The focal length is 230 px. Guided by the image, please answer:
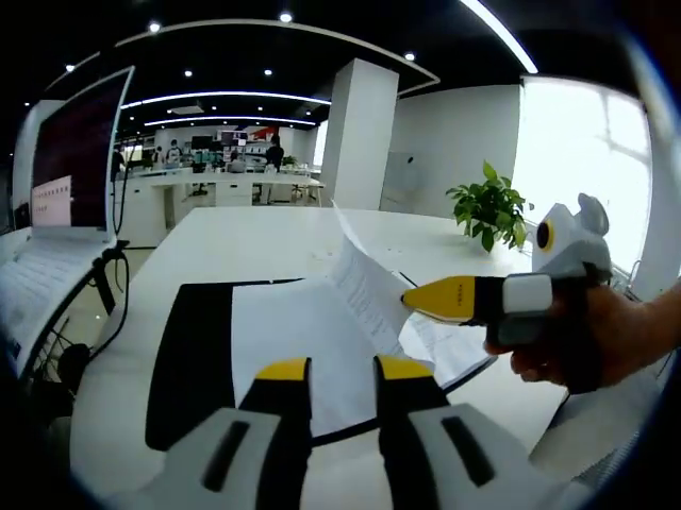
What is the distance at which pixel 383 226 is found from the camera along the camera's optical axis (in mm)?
949

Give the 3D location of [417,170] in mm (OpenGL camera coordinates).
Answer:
(1165, 1319, -3183)

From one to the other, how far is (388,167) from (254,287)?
373.0cm

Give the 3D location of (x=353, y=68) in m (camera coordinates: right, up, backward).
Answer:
(0.143, 2.440, -2.172)

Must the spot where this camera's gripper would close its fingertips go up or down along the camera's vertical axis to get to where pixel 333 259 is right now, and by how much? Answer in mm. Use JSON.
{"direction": "up", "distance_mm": 47}

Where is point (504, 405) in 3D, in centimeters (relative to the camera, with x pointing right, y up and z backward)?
(22.0, -20.4, -19.0)

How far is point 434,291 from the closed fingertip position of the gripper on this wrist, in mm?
64

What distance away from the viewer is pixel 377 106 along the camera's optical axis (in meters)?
2.532

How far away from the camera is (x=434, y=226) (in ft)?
3.721

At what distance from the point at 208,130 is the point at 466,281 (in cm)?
735.6

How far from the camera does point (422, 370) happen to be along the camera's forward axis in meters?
0.090

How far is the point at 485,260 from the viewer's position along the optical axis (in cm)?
73.4

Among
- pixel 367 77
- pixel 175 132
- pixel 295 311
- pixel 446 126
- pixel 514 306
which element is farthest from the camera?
pixel 175 132

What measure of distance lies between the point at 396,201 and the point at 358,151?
1.218 meters

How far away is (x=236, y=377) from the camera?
211 mm

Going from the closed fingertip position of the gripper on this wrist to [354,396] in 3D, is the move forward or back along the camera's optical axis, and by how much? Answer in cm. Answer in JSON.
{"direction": "forward", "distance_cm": 9.5}

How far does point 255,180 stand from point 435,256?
6.946 feet

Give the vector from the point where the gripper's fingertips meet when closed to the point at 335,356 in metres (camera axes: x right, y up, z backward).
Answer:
(-0.013, -0.071, -0.149)

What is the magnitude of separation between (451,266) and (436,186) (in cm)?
264.1

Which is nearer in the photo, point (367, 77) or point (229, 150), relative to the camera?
point (367, 77)

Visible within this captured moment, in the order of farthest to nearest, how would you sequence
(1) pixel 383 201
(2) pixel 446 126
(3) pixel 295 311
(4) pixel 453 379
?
(1) pixel 383 201 → (2) pixel 446 126 → (3) pixel 295 311 → (4) pixel 453 379

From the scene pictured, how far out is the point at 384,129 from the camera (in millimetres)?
2716

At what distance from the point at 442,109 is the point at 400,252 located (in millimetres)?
3249

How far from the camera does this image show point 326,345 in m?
0.280

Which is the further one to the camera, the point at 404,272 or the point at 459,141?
the point at 459,141

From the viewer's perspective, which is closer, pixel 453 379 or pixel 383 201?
pixel 453 379

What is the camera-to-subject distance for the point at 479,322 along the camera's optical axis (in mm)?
112
